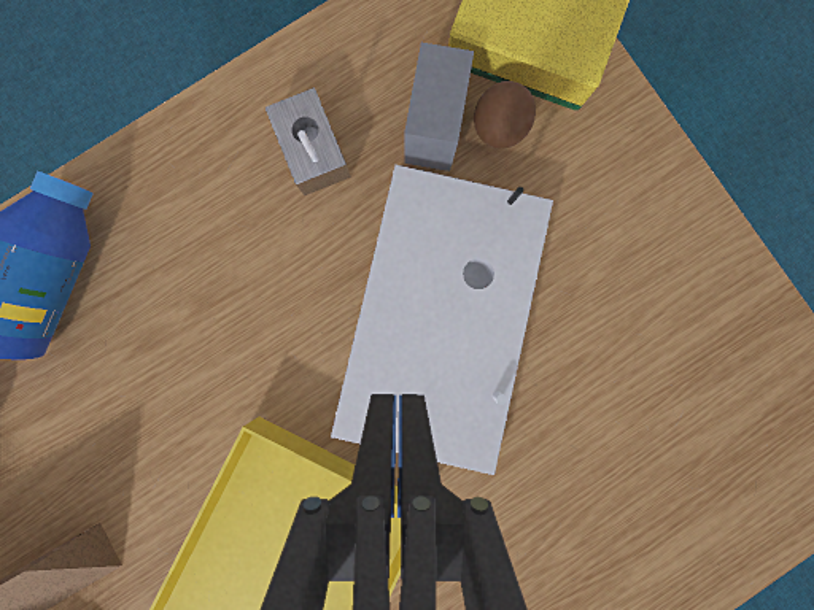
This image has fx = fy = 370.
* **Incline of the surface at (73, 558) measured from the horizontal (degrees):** 90
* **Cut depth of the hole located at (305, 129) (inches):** 0.5
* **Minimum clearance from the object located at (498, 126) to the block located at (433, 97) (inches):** 0.4
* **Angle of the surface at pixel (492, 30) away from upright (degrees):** 90
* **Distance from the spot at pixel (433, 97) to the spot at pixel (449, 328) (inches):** 6.0
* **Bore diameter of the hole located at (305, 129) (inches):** 0.8
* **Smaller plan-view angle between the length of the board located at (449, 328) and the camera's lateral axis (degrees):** 77
